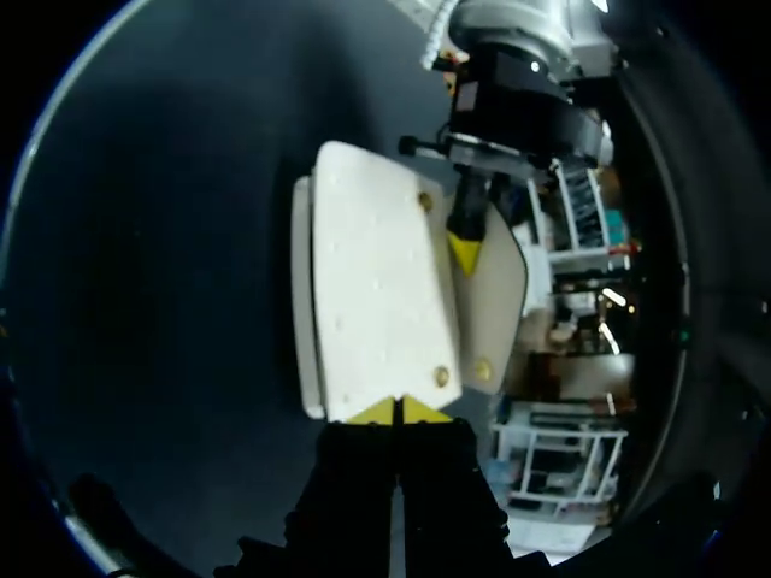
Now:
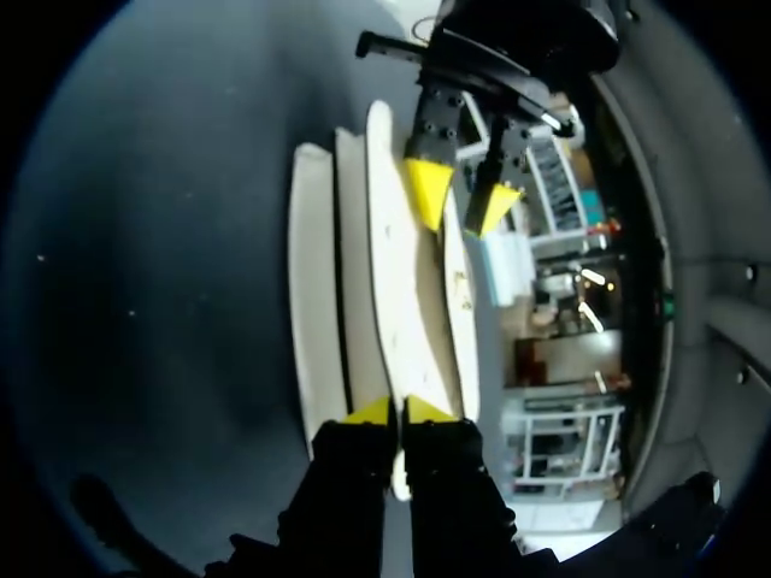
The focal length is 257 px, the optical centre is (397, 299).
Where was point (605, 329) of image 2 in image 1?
[621, 351]
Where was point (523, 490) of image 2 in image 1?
[518, 504]
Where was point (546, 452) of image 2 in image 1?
[546, 468]
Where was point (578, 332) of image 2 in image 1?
[595, 353]
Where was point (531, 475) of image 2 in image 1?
[529, 489]
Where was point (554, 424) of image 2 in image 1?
[558, 441]
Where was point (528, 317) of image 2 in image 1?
[547, 332]
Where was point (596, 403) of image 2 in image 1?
[602, 425]
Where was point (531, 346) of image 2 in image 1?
[547, 361]
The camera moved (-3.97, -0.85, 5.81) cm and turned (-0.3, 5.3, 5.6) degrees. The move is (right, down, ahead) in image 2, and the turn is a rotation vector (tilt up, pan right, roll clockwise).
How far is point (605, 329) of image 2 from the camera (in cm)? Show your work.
In image 1: (621, 351)
Lens distortion: too large to triangulate
Depth ≈ 280.3 cm
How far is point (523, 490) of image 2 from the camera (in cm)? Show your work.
In image 1: (518, 504)
Lens distortion: too large to triangulate
Depth ≈ 299.0 cm
